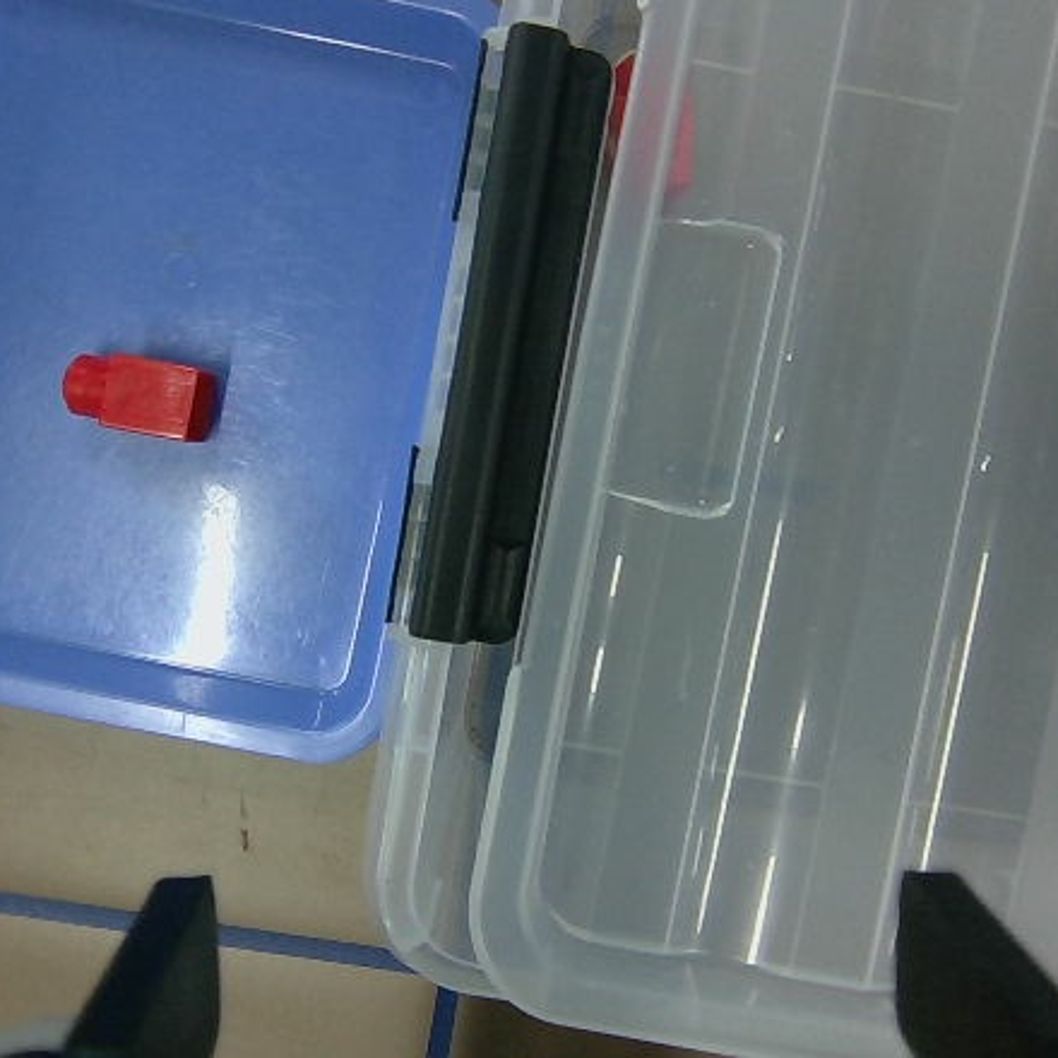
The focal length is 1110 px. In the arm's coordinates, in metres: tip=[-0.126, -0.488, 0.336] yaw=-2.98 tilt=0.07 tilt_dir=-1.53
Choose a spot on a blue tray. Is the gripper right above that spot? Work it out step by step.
Blue tray: pixel (152, 138)
Where the gripper would land: (499, 590)
Error right in the picture ≈ -0.152 m
Error up in the picture ≈ 0.201 m
Picture right, in the arm's axes = (cos(yaw), sin(yaw)) = (cos(-2.98), sin(-2.98)) = (-0.987, -0.161)
Picture up, in the arm's axes = (-sin(yaw), cos(yaw)) = (0.161, -0.987)
Move = error right × picture right + error up × picture up = -0.152 × (-0.987, -0.161) + 0.201 × (0.161, -0.987) = (0.182, -0.174) m
Target = tip + move = (-0.126, -0.488) + (0.182, -0.174) = (0.056, -0.662) m
Distance to move = √(0.182² + (-0.174)²) = 0.252 m
Lined up (within 0.02 m)? 0.252 ≥ 0.02, so no
